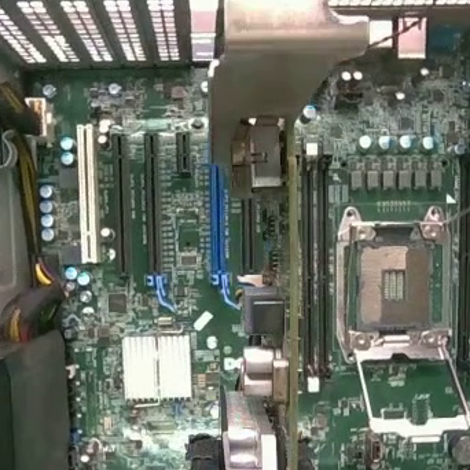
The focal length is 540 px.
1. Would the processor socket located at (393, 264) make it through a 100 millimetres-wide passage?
Yes.
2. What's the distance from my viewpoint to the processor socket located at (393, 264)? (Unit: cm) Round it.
It's roughly 36 centimetres from the lens.
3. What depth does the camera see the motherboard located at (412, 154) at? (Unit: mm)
Around 352 millimetres.
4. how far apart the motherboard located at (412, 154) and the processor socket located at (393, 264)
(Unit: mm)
About 73 millimetres apart.
